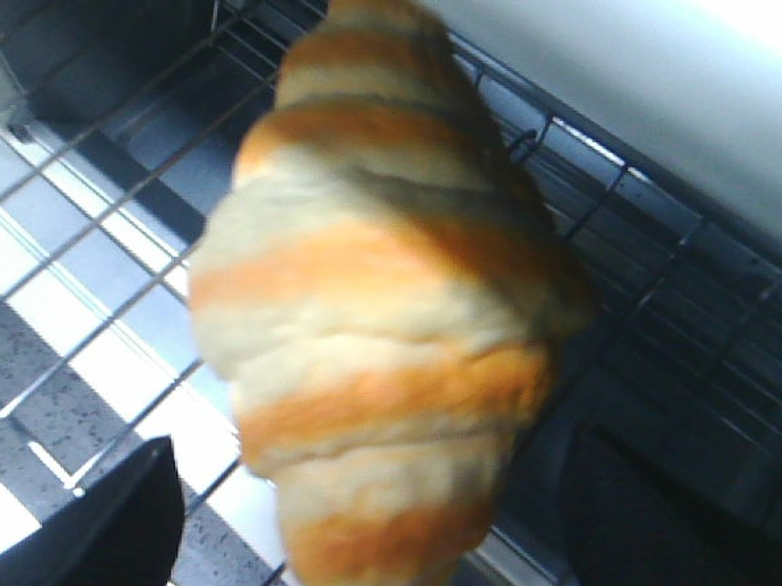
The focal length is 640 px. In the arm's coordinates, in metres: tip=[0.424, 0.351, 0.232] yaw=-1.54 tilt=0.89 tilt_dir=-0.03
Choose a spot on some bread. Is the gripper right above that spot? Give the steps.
Bread: at (371, 328)
Where the gripper would land: (380, 477)
Offset right in the image ≈ -0.001 m
Offset up in the image ≈ 0.019 m
Image right, in the arm's axes = (cos(yaw), sin(yaw)) = (cos(-1.54), sin(-1.54)) = (0.031, -1.000)
Image up, in the arm's axes = (-sin(yaw), cos(yaw)) = (1.000, 0.031)
Move = offset right × image right + offset up × image up = -0.001 × (0.031, -1.000) + 0.019 × (1.000, 0.031) = (0.019, 0.002) m
Goal = tip + move = (0.424, 0.351) + (0.019, 0.002) = (0.443, 0.353) m
Distance to move = √(0.019² + 0.002²) = 0.019 m
Lined up (within 0.02 m)? 0.019 < 0.02, so yes
